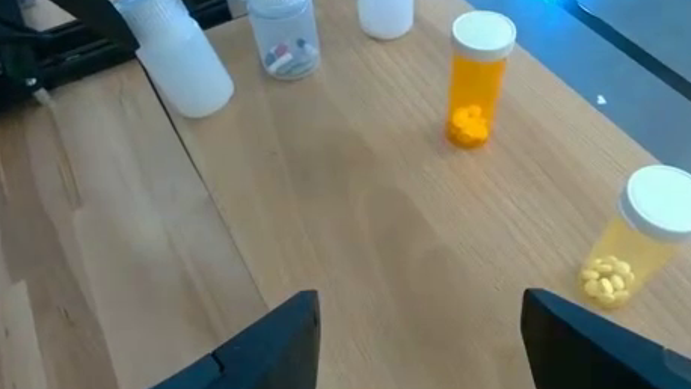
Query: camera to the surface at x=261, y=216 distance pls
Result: Around 0.231 m.
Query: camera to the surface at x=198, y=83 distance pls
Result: Around 0.262 m.
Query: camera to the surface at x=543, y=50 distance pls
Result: Around 1.769 m.
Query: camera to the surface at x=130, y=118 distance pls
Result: Around 0.499 m.
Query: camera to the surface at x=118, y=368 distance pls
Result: Around 0.345 m.
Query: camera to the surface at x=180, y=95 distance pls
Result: Around 0.266 m.
